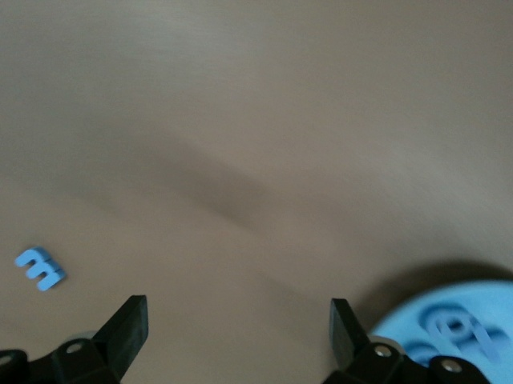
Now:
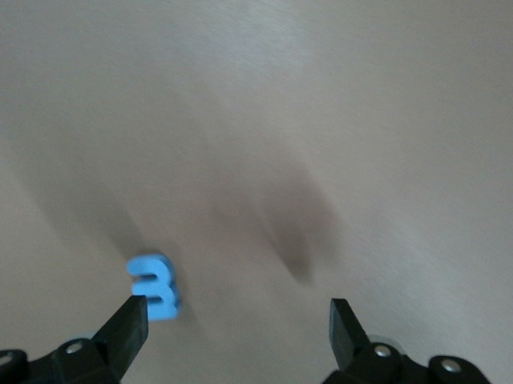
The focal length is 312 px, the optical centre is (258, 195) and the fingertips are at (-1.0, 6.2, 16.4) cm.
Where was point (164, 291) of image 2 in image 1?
[43, 267]
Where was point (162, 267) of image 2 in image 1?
[36, 254]
